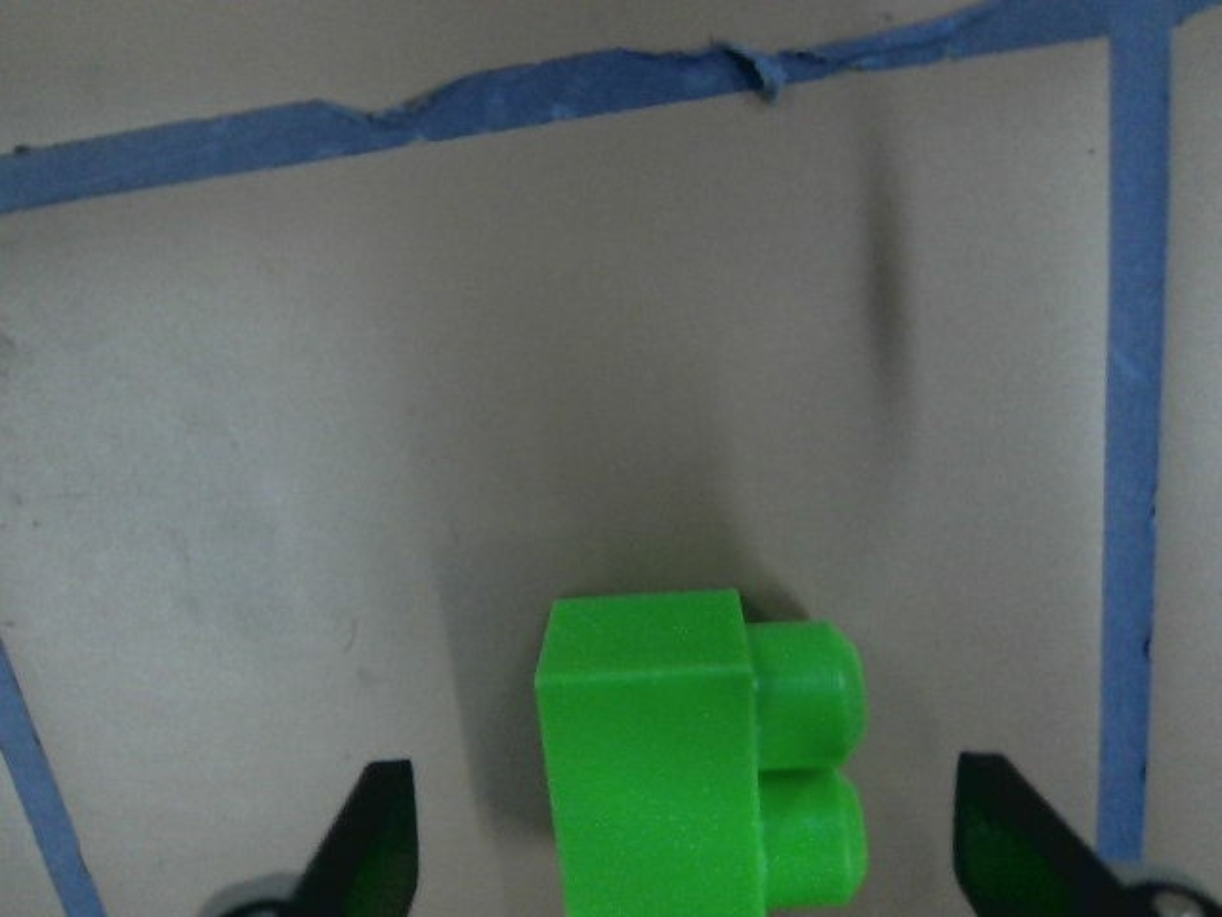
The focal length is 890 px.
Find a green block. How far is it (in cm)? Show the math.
Location: (701, 726)
Endpoints: (547, 756), (851, 752)
Apparent size = sqrt((851 - 547)^2 + (756 - 752)^2) = 304 px
Real size: about 5.5 cm
Depth = focal length * real size / apparent size = 890 * 5.5 / 304 = 16.1 cm
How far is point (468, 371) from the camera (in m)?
0.17
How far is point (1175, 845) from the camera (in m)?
0.19
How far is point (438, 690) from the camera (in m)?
0.19
